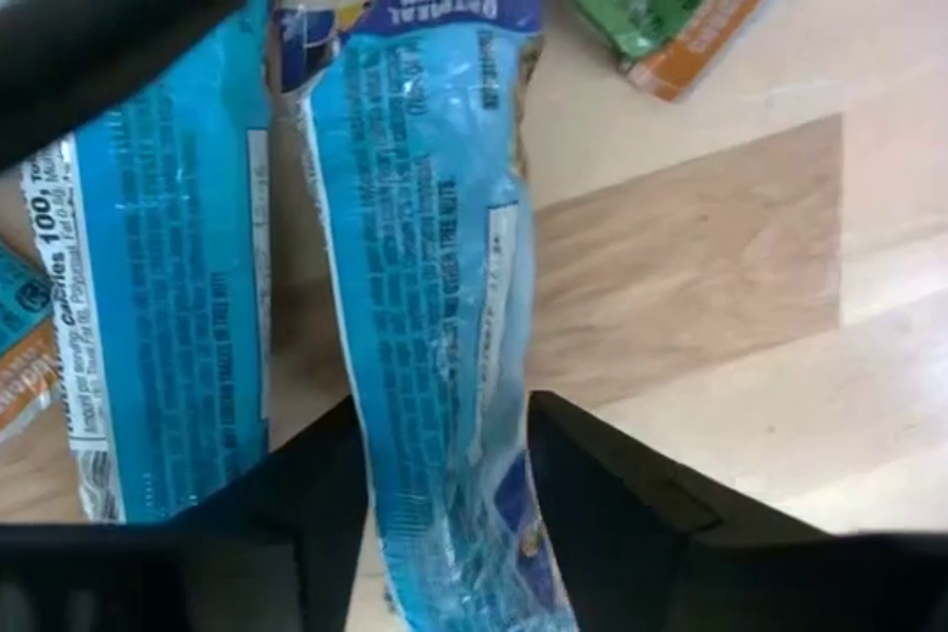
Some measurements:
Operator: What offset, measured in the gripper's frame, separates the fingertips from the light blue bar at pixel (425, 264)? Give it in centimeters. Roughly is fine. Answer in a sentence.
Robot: My fingers reach the light blue bar at pixel (425, 264) once I move 1 cm to the left, 4 cm up and 2 cm back.
